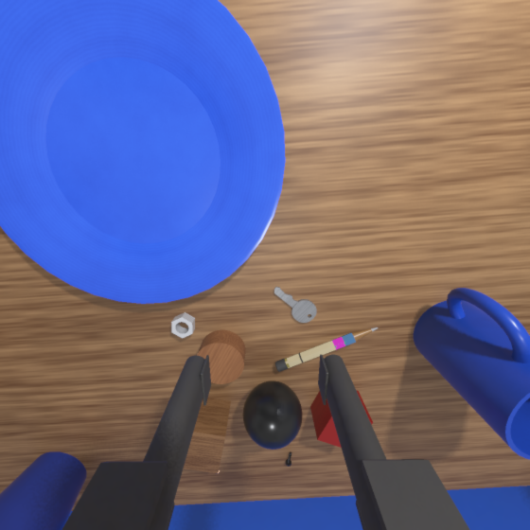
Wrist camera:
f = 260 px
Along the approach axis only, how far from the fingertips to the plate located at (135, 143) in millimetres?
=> 106
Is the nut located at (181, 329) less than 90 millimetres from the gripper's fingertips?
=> No
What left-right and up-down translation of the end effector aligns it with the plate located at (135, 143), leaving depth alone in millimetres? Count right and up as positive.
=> -100, +125
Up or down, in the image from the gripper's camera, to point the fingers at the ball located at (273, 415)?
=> down
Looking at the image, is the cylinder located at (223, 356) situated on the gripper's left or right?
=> left
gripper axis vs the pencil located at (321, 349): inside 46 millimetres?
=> No
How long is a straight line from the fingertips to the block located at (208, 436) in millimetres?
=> 152
